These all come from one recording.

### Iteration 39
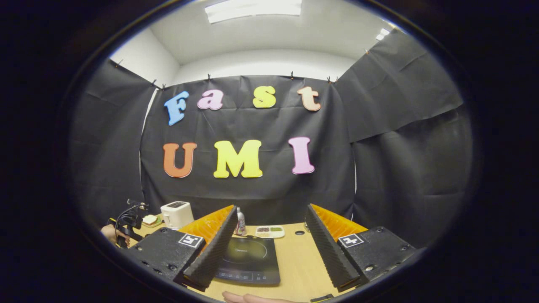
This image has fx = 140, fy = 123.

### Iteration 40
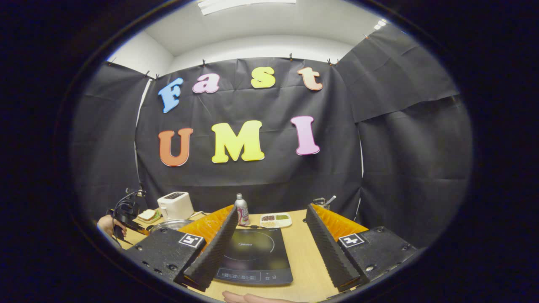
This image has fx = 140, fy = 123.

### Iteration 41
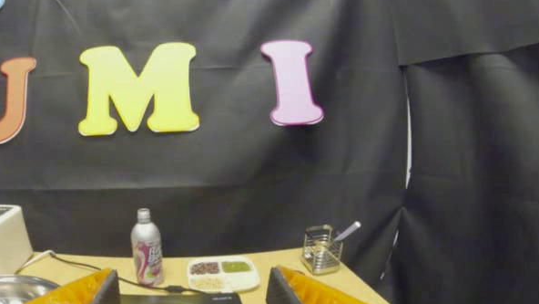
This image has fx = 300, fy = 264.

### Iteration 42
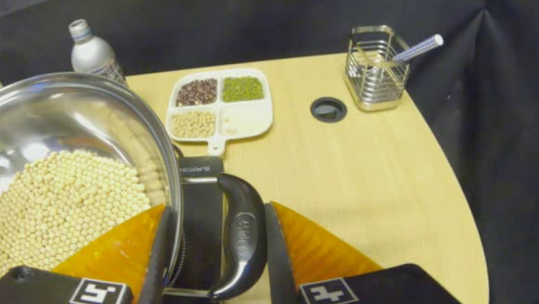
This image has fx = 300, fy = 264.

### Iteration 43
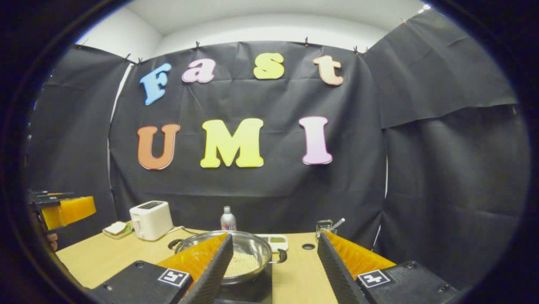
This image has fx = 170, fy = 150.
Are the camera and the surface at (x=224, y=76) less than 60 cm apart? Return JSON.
{"answer": false}
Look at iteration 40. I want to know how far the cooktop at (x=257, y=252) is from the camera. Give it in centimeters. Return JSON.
{"answer_cm": 32.6}
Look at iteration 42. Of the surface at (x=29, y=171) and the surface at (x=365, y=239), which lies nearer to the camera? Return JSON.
{"answer": "surface at (x=29, y=171)"}
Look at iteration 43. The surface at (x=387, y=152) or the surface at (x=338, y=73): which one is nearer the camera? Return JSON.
{"answer": "surface at (x=387, y=152)"}
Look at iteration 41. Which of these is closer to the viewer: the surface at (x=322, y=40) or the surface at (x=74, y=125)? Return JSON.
{"answer": "surface at (x=74, y=125)"}
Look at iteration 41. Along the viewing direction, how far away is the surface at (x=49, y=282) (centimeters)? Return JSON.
{"answer_cm": 36.2}
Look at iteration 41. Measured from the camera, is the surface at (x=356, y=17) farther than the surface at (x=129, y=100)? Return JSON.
{"answer": true}
